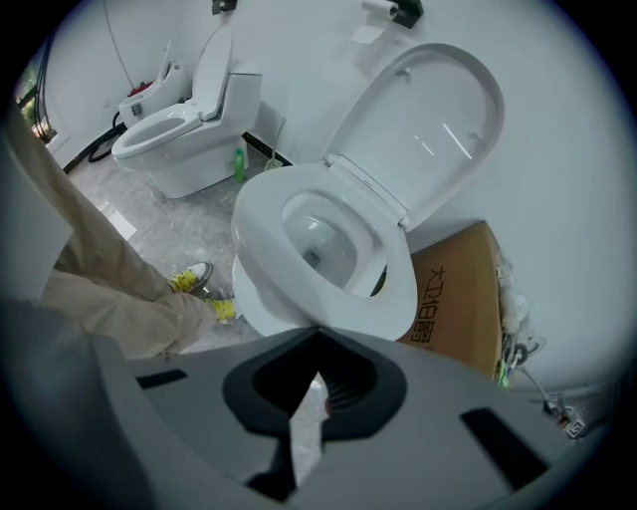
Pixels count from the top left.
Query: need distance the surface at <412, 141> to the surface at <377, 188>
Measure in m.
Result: 0.176 metres
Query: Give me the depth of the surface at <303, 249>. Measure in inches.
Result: 24.1 inches
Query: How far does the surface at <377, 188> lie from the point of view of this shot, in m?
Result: 0.441 metres
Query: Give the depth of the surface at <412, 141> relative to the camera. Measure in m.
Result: 0.325 metres
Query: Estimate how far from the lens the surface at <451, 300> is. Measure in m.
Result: 0.371 metres
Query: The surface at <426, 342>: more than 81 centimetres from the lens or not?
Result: no
